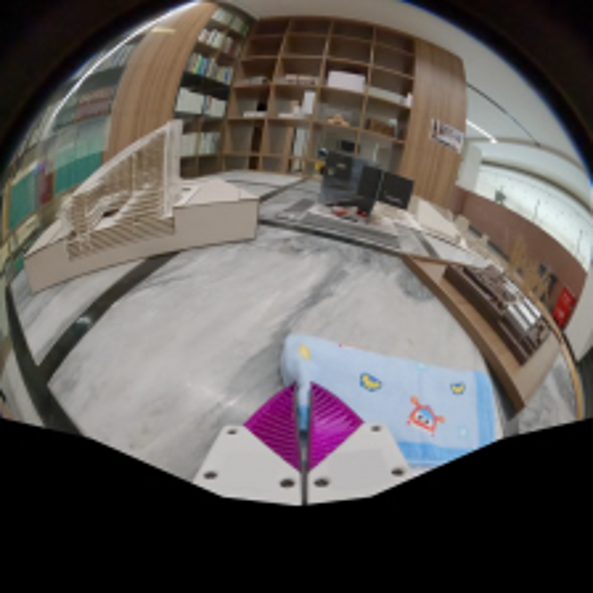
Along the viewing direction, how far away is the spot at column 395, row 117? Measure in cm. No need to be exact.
230
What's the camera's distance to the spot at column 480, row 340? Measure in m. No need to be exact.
0.28
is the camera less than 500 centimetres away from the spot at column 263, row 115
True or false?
True
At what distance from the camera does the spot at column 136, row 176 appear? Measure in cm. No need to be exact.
32
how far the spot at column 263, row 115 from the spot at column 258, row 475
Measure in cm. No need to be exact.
308
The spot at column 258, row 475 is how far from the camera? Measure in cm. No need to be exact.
6
